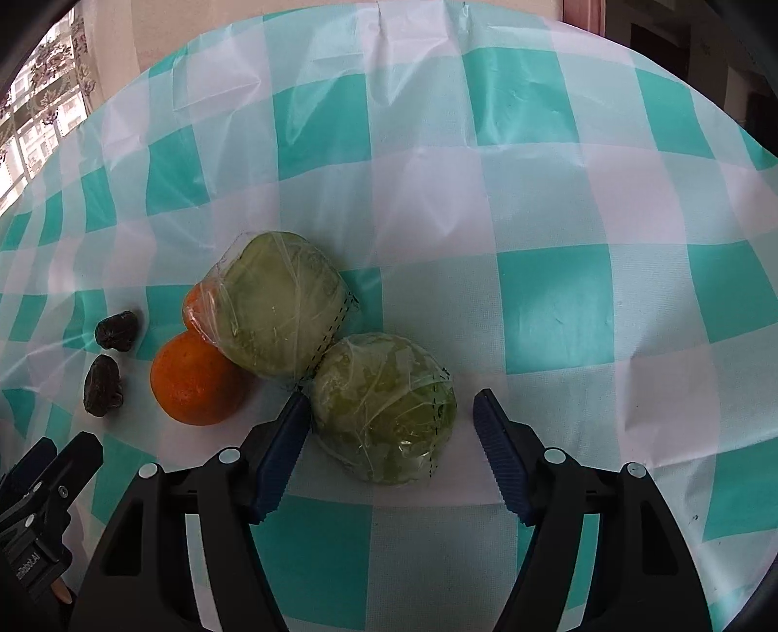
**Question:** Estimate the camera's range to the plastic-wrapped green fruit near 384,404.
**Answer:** Approximately 94 millimetres.

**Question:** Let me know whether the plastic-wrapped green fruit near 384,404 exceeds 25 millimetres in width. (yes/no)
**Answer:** Yes.

